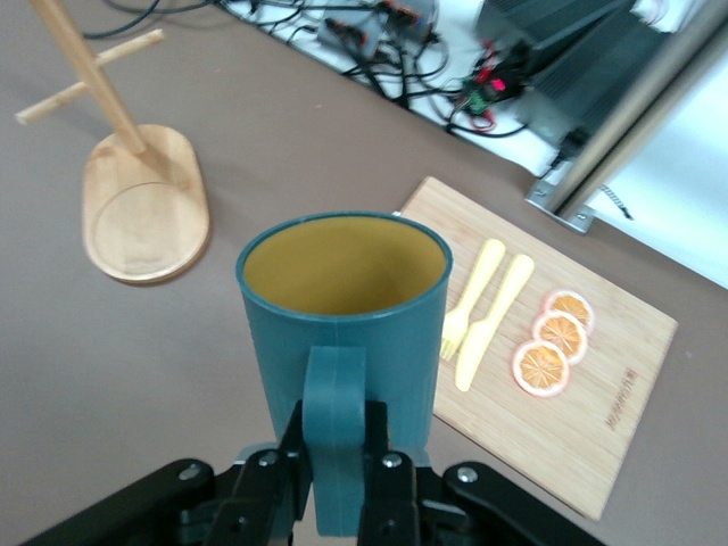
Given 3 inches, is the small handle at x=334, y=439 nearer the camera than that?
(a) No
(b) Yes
(a) No
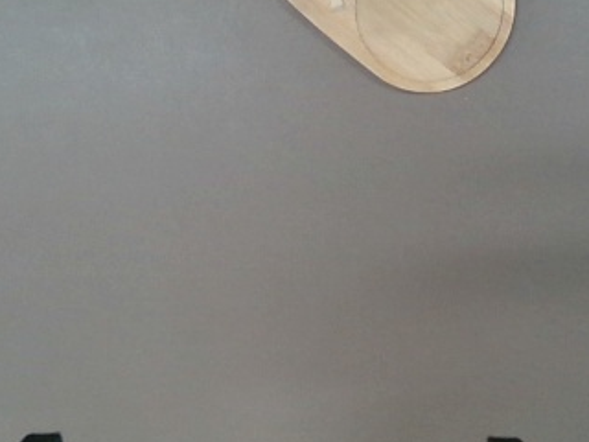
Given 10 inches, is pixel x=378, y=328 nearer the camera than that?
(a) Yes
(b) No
(b) No
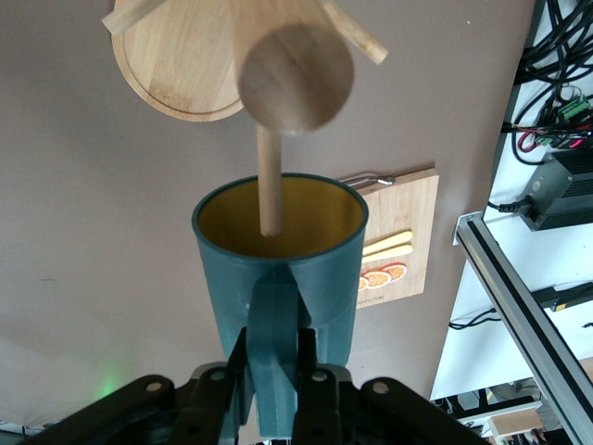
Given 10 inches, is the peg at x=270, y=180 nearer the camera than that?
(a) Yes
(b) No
(a) Yes
